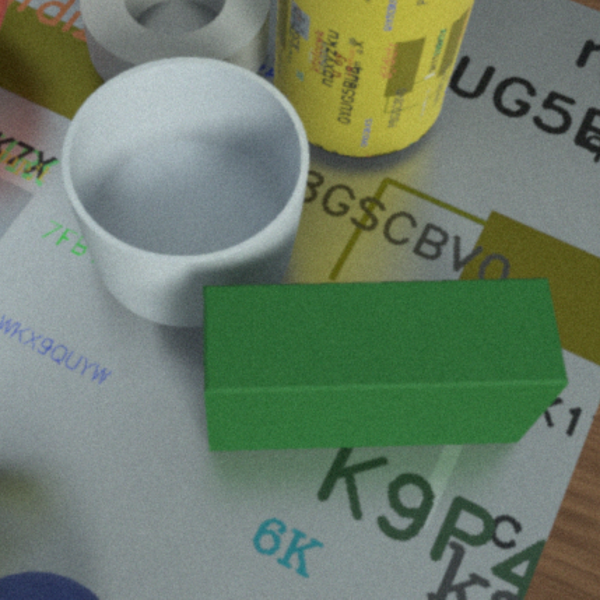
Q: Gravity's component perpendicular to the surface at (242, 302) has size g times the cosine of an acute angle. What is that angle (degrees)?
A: 0
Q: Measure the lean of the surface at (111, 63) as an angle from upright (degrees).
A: 0
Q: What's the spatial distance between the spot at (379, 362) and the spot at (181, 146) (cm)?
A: 10.5
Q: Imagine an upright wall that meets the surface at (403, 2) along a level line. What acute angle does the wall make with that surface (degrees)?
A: 0
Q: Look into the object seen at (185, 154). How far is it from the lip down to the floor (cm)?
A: 3.5
